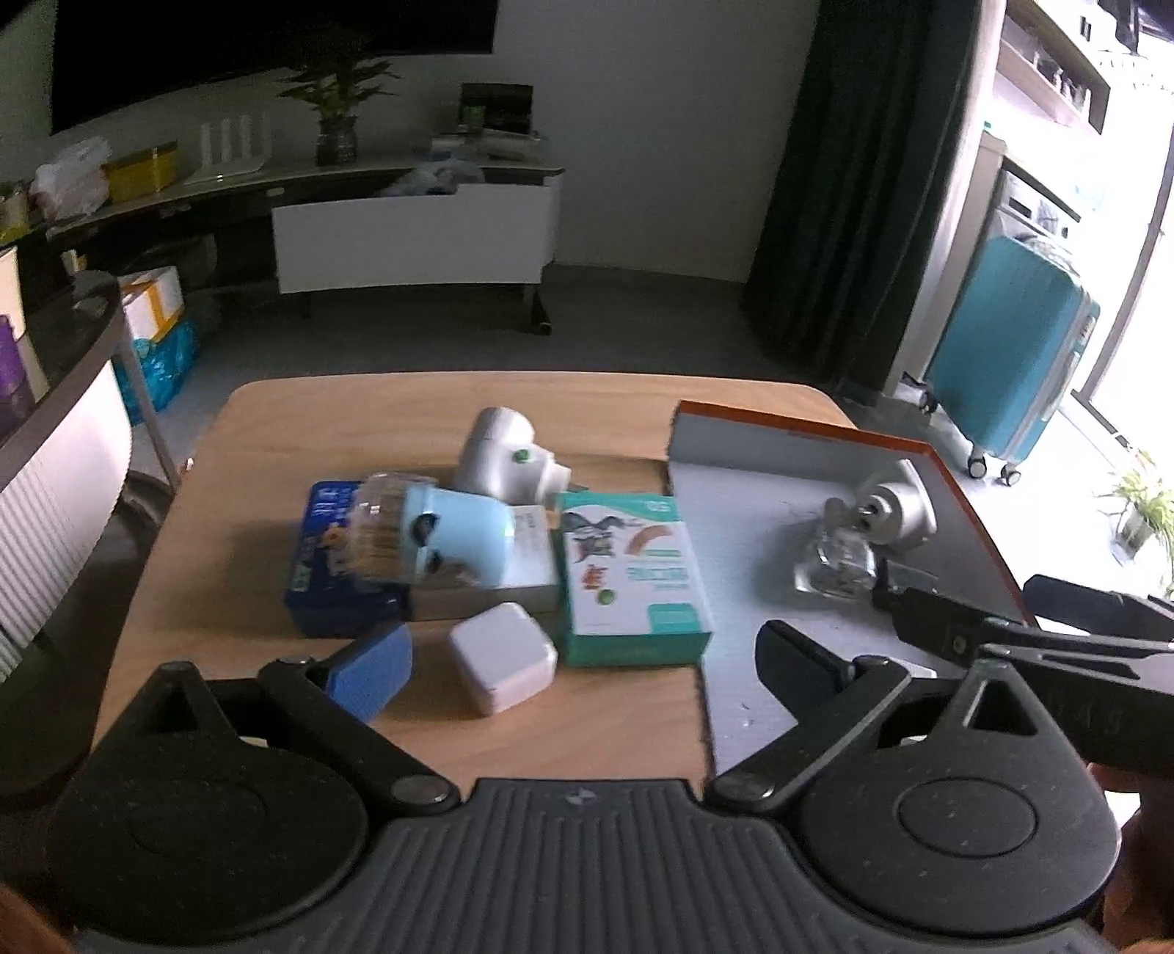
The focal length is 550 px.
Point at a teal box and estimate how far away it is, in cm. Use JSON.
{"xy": [632, 580], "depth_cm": 26.3}
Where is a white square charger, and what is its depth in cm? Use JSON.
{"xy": [503, 665], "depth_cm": 22.2}
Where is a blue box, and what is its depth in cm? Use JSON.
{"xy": [331, 558], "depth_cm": 24.4}
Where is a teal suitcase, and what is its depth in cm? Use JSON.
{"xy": [1013, 353], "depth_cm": 98.9}
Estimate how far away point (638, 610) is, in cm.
25.0
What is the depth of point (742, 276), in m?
1.588
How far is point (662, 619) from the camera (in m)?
0.247
